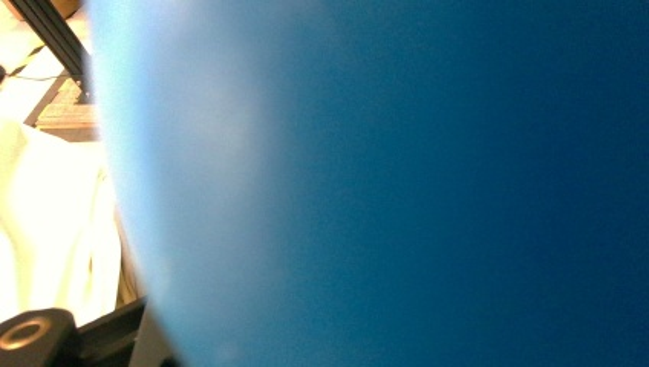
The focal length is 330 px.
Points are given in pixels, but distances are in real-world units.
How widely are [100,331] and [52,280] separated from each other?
1.041 ft

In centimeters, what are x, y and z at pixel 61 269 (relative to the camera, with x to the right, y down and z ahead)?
(-24.1, 8.0, 30.3)

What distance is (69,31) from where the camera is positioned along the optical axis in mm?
1445

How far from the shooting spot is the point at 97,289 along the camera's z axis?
31.6cm

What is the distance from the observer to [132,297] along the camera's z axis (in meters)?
0.345

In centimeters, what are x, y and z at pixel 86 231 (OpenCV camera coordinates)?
(-24.1, 4.9, 33.5)

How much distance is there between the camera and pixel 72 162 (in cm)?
37.2

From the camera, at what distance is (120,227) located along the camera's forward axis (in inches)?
14.18

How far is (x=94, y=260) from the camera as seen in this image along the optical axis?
32.7 cm

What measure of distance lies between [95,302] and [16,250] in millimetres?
78

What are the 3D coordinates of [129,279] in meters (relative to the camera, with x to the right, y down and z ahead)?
(-0.206, 0.102, 0.349)

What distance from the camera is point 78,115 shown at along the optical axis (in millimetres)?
1541

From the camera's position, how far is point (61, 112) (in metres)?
1.566

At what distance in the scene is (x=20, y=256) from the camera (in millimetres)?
287
